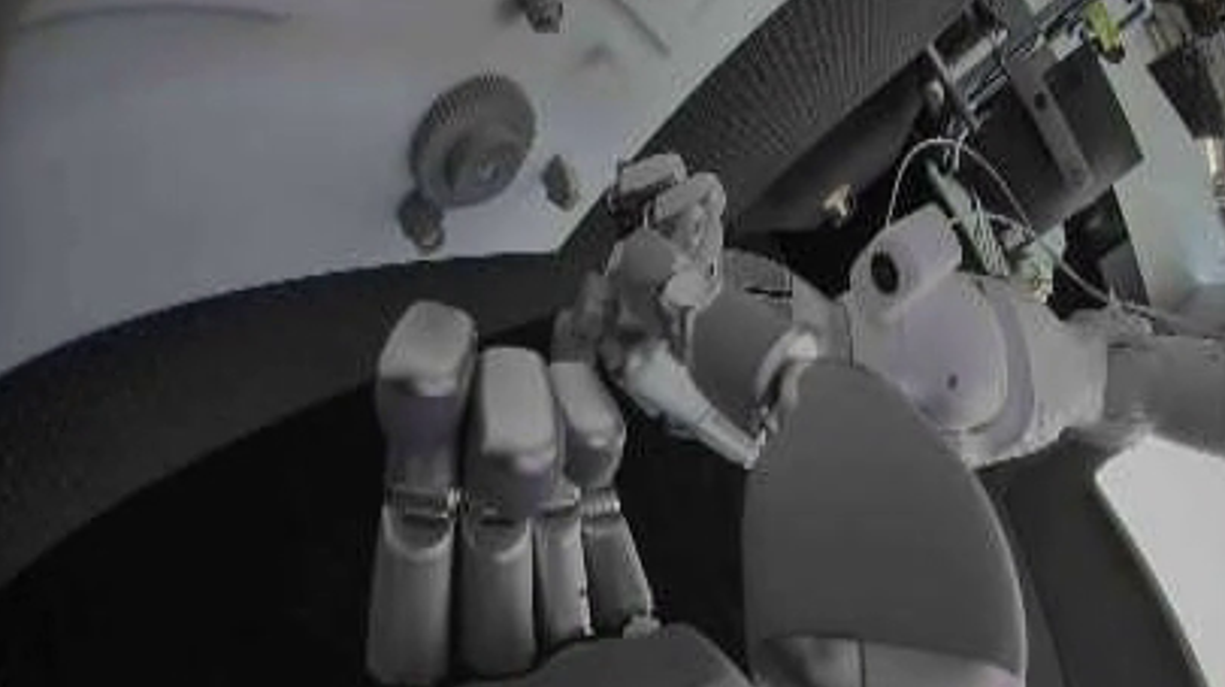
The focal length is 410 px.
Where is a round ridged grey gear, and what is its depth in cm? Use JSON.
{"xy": [476, 137], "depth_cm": 14.8}
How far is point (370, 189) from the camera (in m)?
0.143
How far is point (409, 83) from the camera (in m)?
0.118
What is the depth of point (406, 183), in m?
0.158
